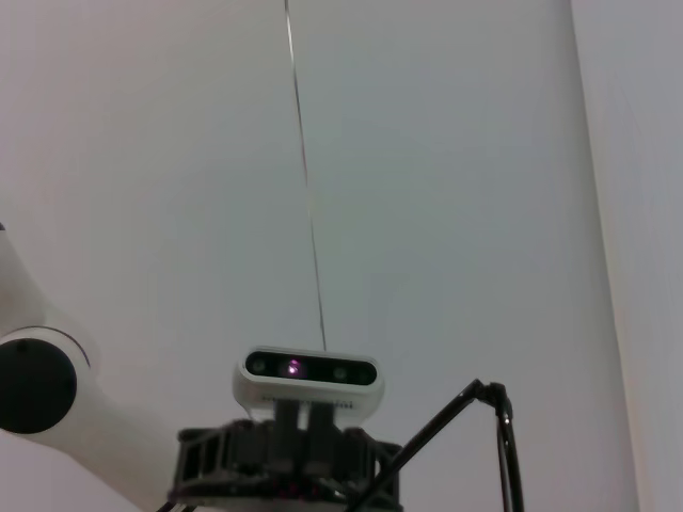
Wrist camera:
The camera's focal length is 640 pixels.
Estimate how far from the lens the spot at (59,494) is. (in cm)
Answer:
Looking through the camera, the spot at (59,494) is about 57.3 cm away.
If you measured straight from the spot at (538,332) to the spot at (42,175) with a ruler, what would you get (cm)?
Answer:
Between the spot at (538,332) and the spot at (42,175), the distance is 51.5 cm.
What's the camera depth reading for the spot at (195,110) (cm)?
Answer:
From the lens, the spot at (195,110) is about 64.2 cm away.
Give me the range from the camera to the spot at (398,283). (in cm)
Answer:
Measured from the camera, the spot at (398,283) is 65.9 cm away.
Depth estimate for the spot at (356,313), please. (in cm)
Answer:
Seen from the camera, the spot at (356,313) lies at a depth of 64.9 cm.
In this picture, how far from the camera is the spot at (42,175) (cm)?
Answer:
The spot at (42,175) lies at roughly 61.6 cm from the camera.
Can you estimate how far the spot at (398,283) is from the spot at (59,494) (cm)?
Answer:
The estimated distance from the spot at (398,283) to the spot at (59,494) is 36.6 cm.
Taking depth into account, what's the distance between the spot at (356,313) and the spot at (490,341) (cm)?
Answer:
The Euclidean distance from the spot at (356,313) to the spot at (490,341) measures 14.2 cm.
